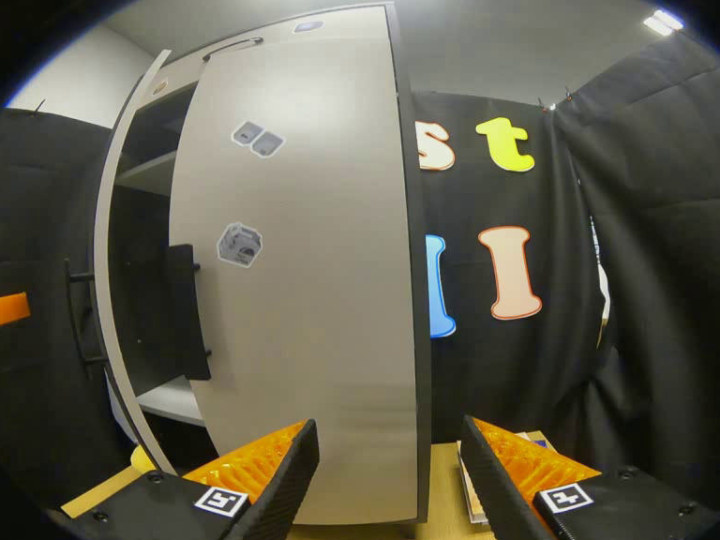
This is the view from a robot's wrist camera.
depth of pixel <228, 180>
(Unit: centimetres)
29.6 cm
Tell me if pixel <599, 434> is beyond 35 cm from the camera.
yes
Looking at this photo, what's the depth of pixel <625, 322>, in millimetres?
593 mm
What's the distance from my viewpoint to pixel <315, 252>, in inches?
11.3 in
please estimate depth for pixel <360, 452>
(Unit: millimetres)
282 mm
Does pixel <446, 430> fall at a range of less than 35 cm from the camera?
no
